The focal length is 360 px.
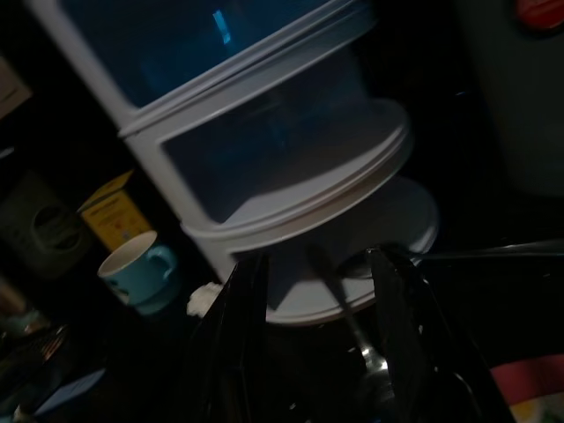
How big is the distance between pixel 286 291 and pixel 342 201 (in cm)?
11.6

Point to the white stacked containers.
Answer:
(264, 159)

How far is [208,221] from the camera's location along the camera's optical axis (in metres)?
0.28

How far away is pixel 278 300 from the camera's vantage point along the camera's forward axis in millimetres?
329

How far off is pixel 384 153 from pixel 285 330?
177mm

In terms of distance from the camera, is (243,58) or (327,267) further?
(327,267)

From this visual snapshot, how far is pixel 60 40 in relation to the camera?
0.820 ft

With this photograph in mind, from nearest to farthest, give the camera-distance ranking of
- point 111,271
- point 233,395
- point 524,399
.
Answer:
point 233,395, point 524,399, point 111,271

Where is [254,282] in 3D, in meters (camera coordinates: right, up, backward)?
(-0.009, -0.018, -0.087)

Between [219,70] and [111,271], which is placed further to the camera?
[111,271]

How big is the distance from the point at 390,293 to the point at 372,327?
0.21m

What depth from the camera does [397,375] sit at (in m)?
0.08

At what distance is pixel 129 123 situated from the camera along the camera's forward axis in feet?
0.83

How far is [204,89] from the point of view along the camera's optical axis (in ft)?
0.74

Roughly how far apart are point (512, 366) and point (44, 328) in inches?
19.55

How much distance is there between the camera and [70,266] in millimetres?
470

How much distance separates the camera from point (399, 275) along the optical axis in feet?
0.28

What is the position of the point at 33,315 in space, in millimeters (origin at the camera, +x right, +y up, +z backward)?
(-321, -133, -438)
